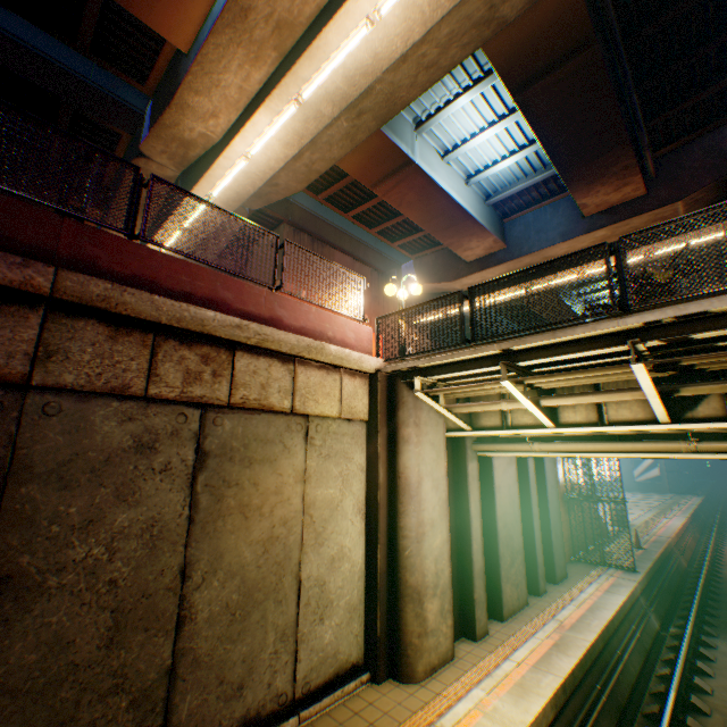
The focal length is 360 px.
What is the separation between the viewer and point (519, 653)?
25.7ft

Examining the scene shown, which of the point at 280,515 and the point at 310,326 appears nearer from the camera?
the point at 280,515

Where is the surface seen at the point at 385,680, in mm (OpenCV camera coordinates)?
(416, 5964, 6828)

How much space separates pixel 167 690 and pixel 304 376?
4.80m

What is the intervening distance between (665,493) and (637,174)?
44590 millimetres

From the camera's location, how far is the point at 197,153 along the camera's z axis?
11.7m

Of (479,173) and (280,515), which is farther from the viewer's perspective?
(479,173)

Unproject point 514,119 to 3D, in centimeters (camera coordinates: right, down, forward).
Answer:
(508, -822, 1226)

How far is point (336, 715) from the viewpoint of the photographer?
592 centimetres

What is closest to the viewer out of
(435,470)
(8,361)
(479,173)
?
(8,361)

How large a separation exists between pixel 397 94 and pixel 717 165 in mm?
11693

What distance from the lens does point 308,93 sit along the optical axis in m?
8.51

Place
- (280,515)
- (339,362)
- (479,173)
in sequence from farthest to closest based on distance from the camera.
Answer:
1. (479,173)
2. (339,362)
3. (280,515)

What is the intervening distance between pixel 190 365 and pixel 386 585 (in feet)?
18.6

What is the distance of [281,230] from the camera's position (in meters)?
18.0

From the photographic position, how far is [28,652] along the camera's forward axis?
12.7ft

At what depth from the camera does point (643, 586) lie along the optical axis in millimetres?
13250

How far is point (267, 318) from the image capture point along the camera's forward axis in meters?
6.85

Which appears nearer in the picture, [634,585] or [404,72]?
[404,72]

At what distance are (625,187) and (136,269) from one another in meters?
16.3

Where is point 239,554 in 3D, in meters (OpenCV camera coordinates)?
(-1.92, 2.95, 5.61)

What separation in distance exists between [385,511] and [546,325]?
4.80 metres

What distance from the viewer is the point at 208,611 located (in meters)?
5.16
